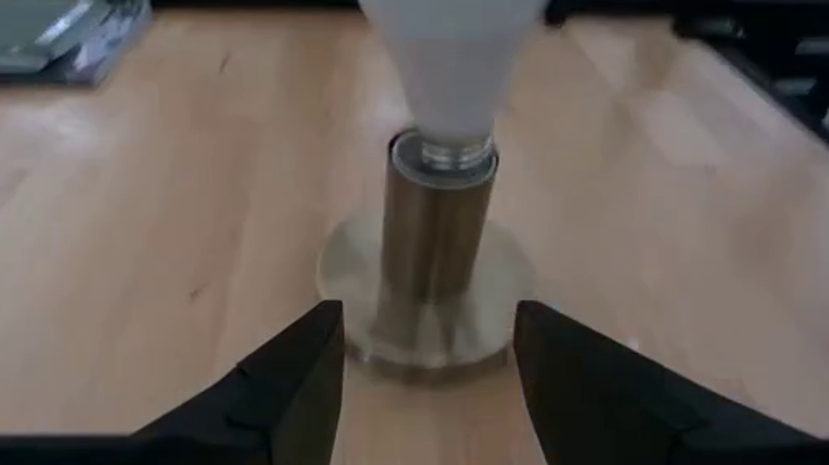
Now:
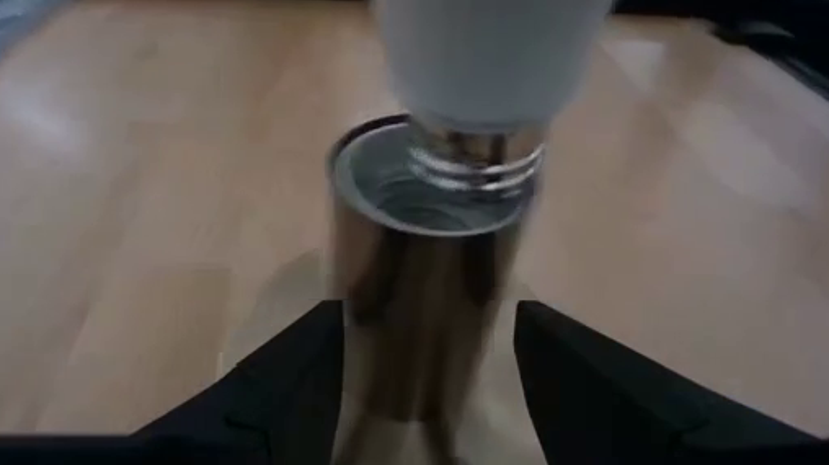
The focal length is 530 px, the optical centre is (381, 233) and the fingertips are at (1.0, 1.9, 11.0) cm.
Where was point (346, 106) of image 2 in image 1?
[379, 98]
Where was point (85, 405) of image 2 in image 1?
[252, 287]
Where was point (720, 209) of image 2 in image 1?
[657, 170]
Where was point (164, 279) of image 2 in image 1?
[282, 220]
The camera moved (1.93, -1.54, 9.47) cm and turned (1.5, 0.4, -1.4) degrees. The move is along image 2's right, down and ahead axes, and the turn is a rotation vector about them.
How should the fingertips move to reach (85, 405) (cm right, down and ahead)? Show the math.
Match in image 1: (252, 287)
Lens distortion: small
Corrected for the turn = (252, 287) rotated by (-1.5, -0.4, 1.4) degrees = (246, 298)
Parallax in x = 246 - 85 = 161 px
Pixels from centre = 246 - 381 = -135 px
Depth = (focal length · move right - pixels from centre · move ahead) / parallax = (530 · 1.93 - (-135) · 9.47) / 161 = (1022.9 - (-1278.45)) / 161 = 2301.35 / 161 = 14.3 cm
Right of the camera = (x - centre x) · depth / focal length = (85 - 381) · 14.3 / 530 = -8.0 cm
Down from the camera = (y - centre y) · depth / focal length = (405 - 233) · 14.3 / 530 = 4.6 cm
Offset = (right, down, depth) - fingertips = (-8.0, 4.6, 14.3) - (1.0, 1.9, 11.0) = (-9.0, 2.7, 3.3) cm
Would the fingertips close on that exact spot? no
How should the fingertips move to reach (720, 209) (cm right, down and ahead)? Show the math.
Match in image 1: (657, 170)
Lens distortion: small
Corrected for the turn = (657, 170) rotated by (-1.5, -0.4, 1.4) degrees = (653, 191)
Parallax in x = 653 - 720 = -67 px
Pixels from centre = 653 - 381 = 272 px
Depth = (focal length · move right - pixels from centre · move ahead) / parallax = (530 · 1.93 - 272 · 9.47) / (-67) = (1022.9 - 2575.84) / (-67) = -1552.94 / (-67) = 23.2 cm
Right of the camera ≈ 15.0 cm
Down from the camera ≈ -1.1 cm
Offset = (right, down, depth) - fingertips = (15.0, -1.1, 23.2) - (1.0, 1.9, 11.0) = (14.0, -3.0, 12.2) cm
Would the fingertips close on that exact spot? no
